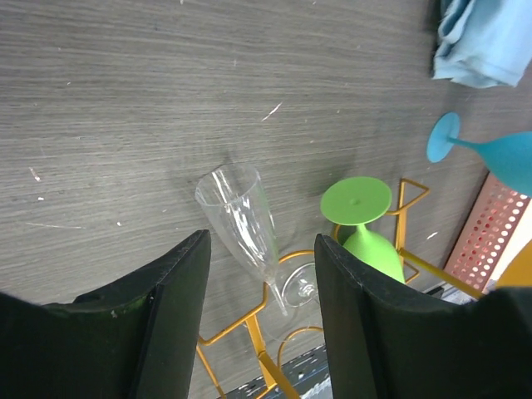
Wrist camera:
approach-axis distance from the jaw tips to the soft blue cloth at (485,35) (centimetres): 27.9
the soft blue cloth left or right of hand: right
